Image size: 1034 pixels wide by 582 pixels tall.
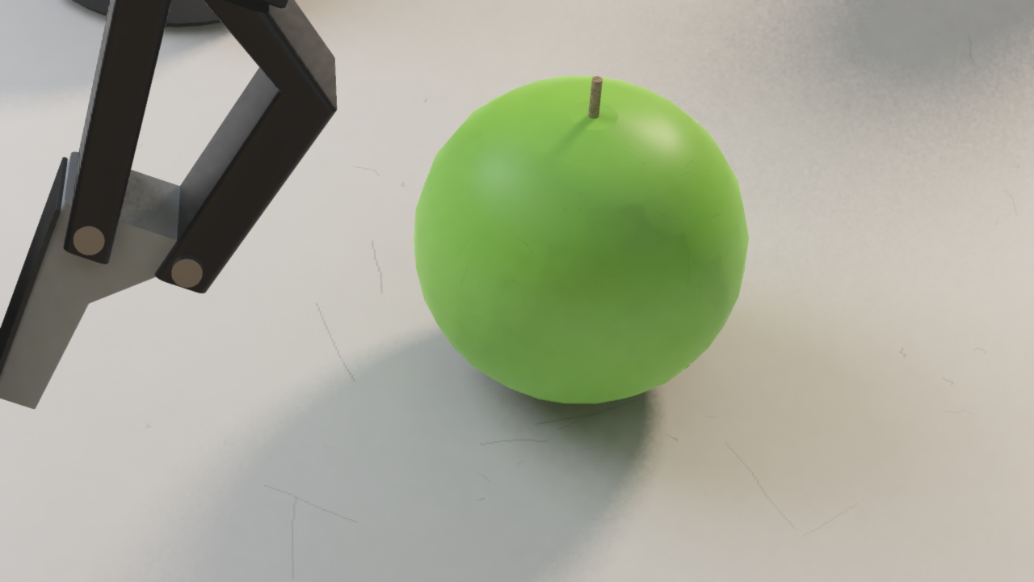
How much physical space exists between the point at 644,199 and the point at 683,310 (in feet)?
0.09

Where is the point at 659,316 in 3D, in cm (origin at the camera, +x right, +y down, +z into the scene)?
(3.2, 0.6, 88.5)

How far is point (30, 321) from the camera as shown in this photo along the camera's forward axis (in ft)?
1.88

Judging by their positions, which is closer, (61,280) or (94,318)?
(61,280)

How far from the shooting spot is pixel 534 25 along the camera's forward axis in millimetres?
1046

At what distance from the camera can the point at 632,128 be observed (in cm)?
89.1

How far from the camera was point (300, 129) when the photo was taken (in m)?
0.56

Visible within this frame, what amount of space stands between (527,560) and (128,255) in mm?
322

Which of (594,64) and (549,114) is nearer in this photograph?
(549,114)

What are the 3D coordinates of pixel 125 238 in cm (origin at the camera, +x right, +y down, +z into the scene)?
(-5.7, -0.8, 57.0)

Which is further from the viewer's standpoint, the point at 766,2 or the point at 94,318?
the point at 766,2

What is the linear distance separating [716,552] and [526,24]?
0.21m

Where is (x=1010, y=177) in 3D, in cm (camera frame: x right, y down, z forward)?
(12.7, -2.9, 100.8)

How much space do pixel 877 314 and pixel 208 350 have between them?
0.17 m

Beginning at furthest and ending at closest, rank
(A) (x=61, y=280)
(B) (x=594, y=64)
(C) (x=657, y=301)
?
1. (B) (x=594, y=64)
2. (C) (x=657, y=301)
3. (A) (x=61, y=280)

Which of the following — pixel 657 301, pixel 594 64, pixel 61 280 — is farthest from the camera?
pixel 594 64

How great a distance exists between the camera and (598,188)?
0.88 m

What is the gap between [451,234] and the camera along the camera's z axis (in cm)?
89.0

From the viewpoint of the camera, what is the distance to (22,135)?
99.2cm

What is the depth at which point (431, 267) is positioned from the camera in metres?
0.90

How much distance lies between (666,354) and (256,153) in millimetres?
340

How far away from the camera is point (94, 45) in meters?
1.02

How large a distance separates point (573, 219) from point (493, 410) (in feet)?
0.21
